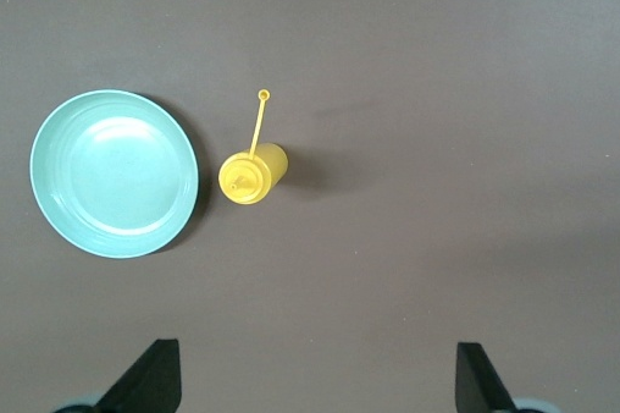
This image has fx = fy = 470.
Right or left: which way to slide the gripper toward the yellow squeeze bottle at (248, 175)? For the yellow squeeze bottle at (248, 175), it's left.
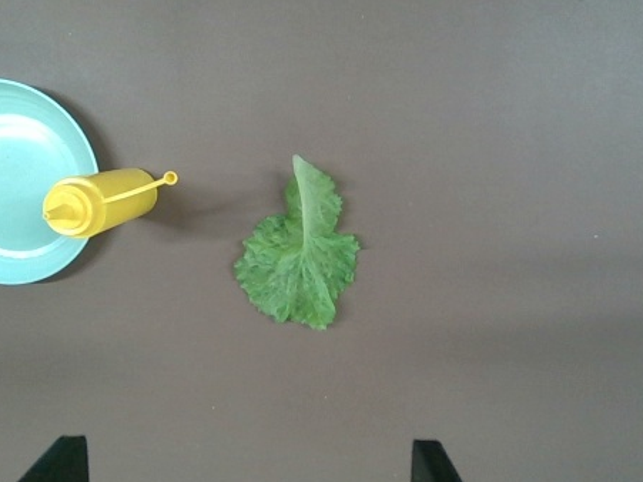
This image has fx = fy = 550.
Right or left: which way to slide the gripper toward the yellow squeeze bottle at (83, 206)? For the yellow squeeze bottle at (83, 206), it's left.
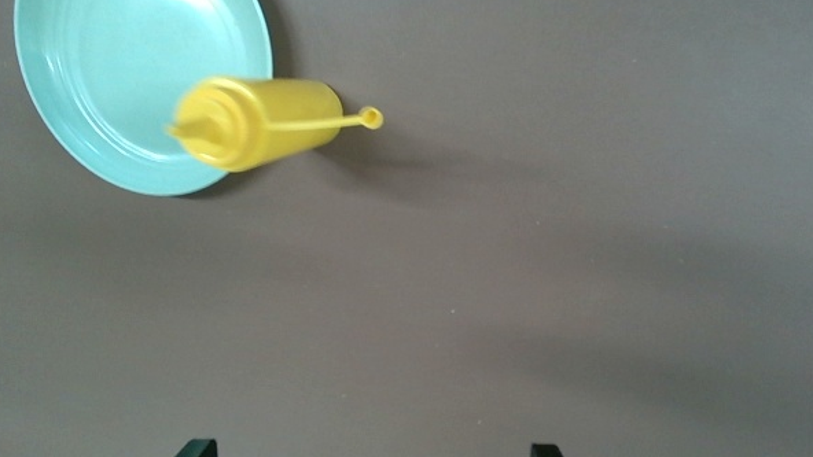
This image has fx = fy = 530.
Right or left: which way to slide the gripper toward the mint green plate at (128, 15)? For the mint green plate at (128, 15), it's left.
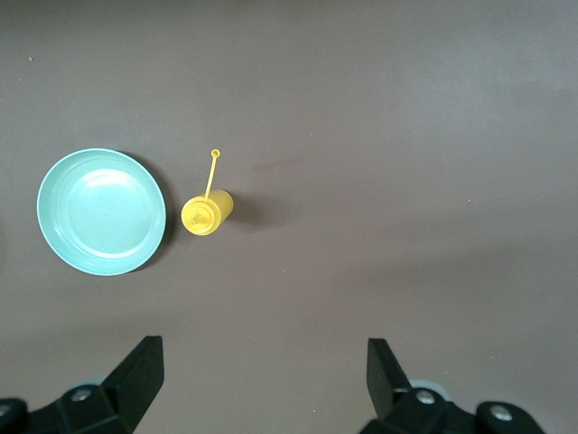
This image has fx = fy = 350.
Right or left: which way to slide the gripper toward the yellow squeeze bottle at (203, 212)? For the yellow squeeze bottle at (203, 212), it's left.
